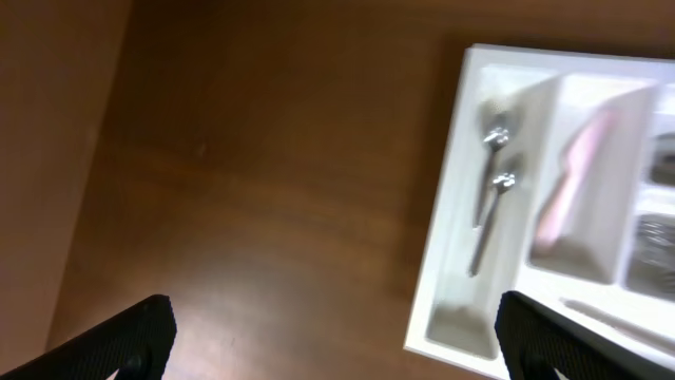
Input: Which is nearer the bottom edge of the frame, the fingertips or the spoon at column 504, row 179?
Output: The fingertips
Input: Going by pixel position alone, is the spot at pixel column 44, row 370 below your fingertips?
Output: Yes
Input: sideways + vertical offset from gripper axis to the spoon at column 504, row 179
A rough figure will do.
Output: Right: 0.19 meters, down: 0.09 meters
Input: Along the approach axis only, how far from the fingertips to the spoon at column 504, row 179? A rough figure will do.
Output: 0.28 meters
